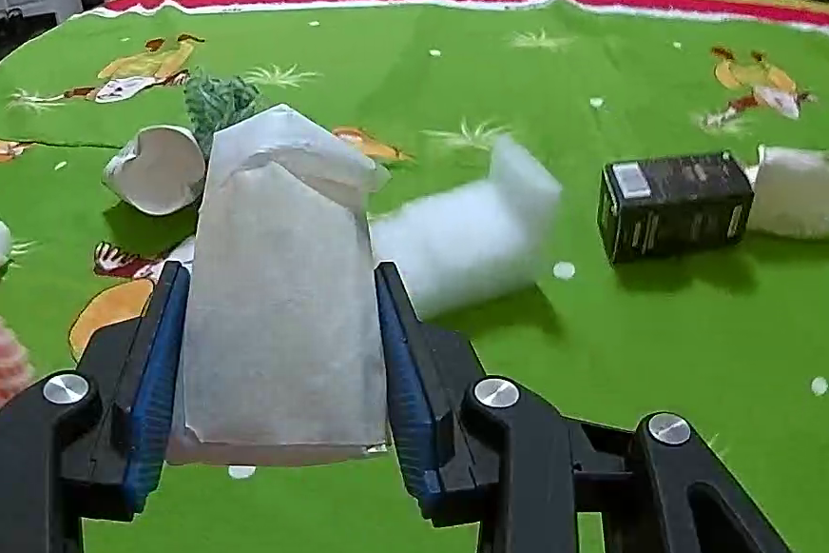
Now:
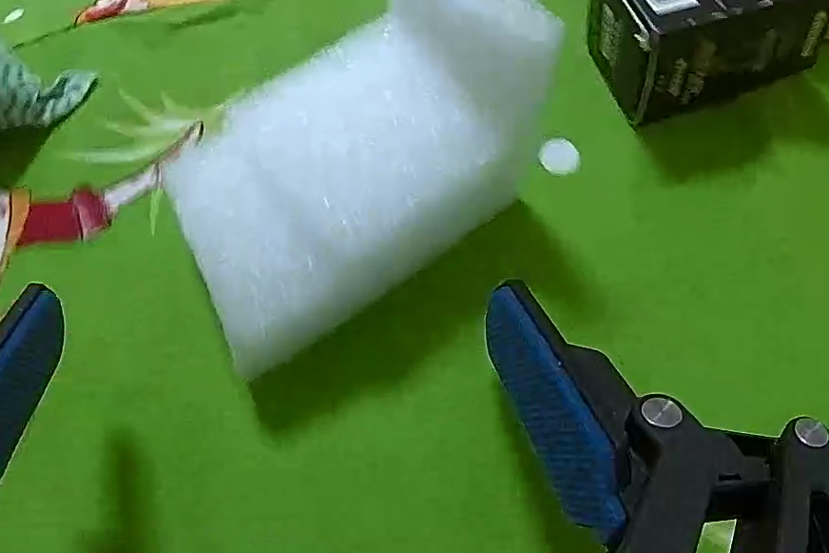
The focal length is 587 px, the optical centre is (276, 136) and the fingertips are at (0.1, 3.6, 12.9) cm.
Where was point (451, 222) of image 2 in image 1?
[492, 287]
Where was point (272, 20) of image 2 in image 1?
[421, 175]
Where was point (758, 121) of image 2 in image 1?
[686, 268]
